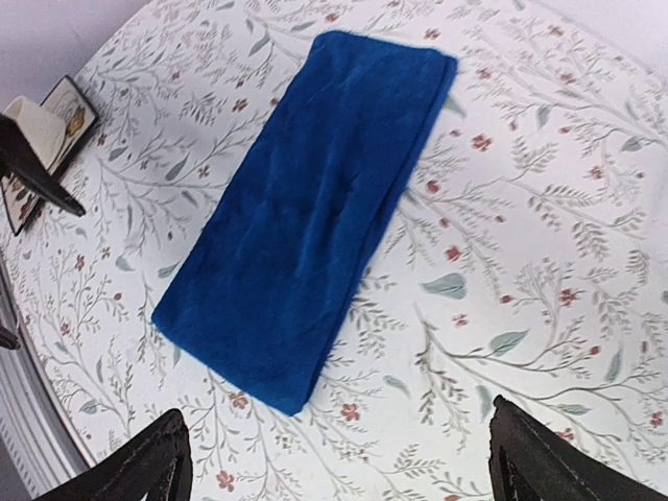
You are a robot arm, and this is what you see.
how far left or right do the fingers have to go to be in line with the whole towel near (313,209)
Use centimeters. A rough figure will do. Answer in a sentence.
The left-right offset of the whole towel near (313,209) with respect to the end effector is 2 centimeters left.
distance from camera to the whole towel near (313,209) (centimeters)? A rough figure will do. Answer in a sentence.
The depth of the whole towel near (313,209) is 27 centimeters.
